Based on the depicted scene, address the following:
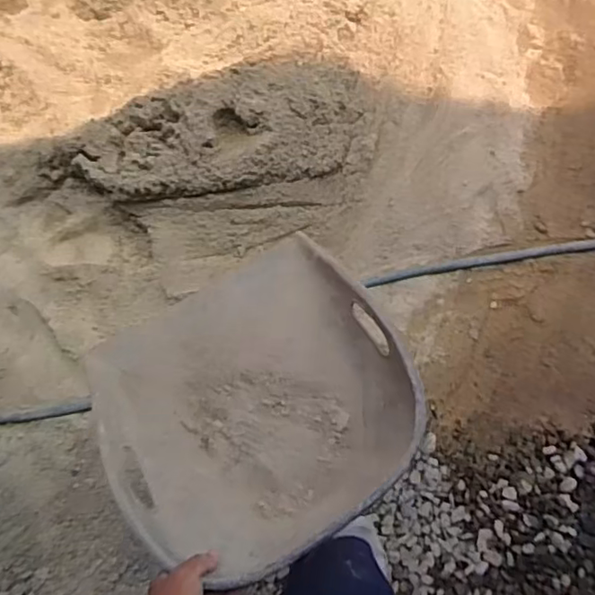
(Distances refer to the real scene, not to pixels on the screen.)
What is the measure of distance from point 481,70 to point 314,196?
69.7cm

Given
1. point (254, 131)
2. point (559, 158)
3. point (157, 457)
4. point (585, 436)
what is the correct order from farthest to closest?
point (559, 158)
point (585, 436)
point (254, 131)
point (157, 457)

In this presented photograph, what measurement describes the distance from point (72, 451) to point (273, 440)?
0.72 meters

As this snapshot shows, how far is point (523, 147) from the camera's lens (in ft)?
5.45

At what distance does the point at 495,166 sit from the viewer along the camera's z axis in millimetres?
1614

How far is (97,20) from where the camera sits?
172.4 cm

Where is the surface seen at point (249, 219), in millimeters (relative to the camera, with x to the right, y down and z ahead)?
(-111, -178, 1371)

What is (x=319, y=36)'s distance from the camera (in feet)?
4.37

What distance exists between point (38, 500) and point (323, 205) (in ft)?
3.02

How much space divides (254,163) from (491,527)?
98.5cm

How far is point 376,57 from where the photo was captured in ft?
4.79

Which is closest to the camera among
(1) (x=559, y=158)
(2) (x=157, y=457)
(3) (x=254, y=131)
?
(2) (x=157, y=457)

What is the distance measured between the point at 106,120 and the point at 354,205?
1.950 feet

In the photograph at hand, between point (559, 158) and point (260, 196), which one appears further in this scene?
point (559, 158)

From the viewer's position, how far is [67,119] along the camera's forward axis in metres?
1.47

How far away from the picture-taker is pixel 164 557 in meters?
0.67

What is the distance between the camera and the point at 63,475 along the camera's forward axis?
133.4 cm

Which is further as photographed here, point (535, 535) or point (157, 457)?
point (535, 535)

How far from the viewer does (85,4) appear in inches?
68.42

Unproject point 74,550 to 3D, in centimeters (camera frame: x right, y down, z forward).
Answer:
(-48.9, 55.6, 131.8)

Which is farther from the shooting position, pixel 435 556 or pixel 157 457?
pixel 435 556

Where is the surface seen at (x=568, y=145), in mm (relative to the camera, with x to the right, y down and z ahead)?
(777, -435, 1725)

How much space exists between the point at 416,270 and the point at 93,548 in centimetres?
98.3
